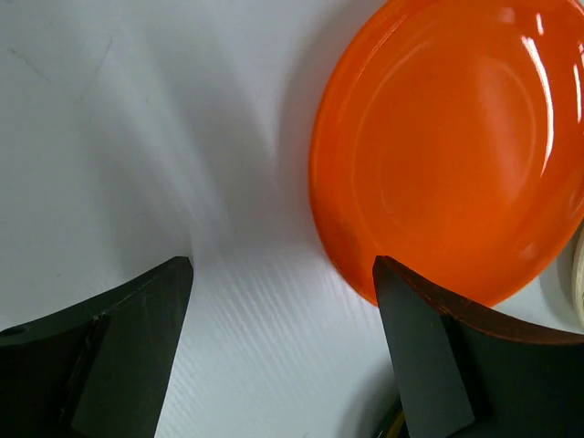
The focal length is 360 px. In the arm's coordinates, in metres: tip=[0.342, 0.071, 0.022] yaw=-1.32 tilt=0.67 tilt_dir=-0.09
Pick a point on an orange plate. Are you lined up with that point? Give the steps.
Orange plate: at (447, 155)
Where the gripper would land if lowered vertically: (276, 255)
Gap right in the picture ≈ 0.079 m
Gap up in the picture ≈ 0.043 m
Picture right, in the arm's axes = (cos(yaw), sin(yaw)) = (cos(-1.32), sin(-1.32)) = (0.248, -0.969)
Picture up, in the arm's axes = (-sin(yaw), cos(yaw)) = (0.969, 0.248)
Move = gap right · picture right + gap up · picture up = 0.079 · (0.248, -0.969) + 0.043 · (0.969, 0.248) = (0.061, -0.066) m
Goal = tip + move = (0.342, 0.071) + (0.061, -0.066) = (0.403, 0.005) m
Length of the move = √(0.061² + (-0.066)²) = 0.090 m
Lined up (within 0.02 m)? 0.090 ≥ 0.02, so no
